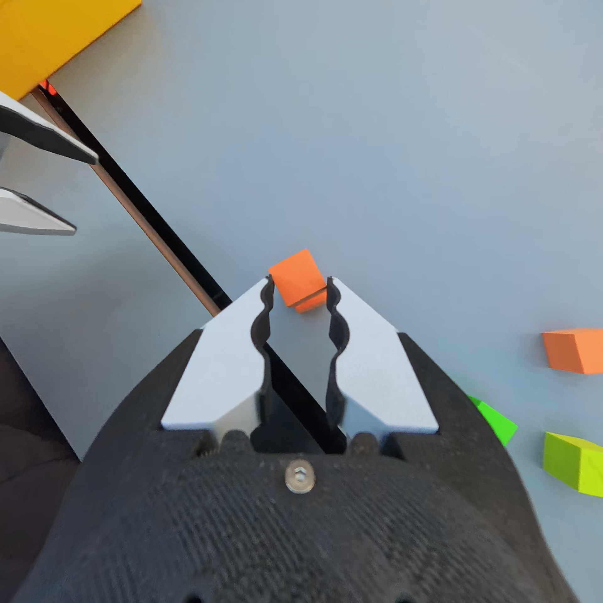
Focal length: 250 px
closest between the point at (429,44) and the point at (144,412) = the point at (144,412)
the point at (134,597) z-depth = 3.7 cm
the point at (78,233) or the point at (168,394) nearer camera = the point at (168,394)
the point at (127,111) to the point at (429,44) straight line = 28.1 cm
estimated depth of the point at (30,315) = 22.5 cm
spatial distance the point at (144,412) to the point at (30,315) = 25.7 cm
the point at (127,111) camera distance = 24.0 cm
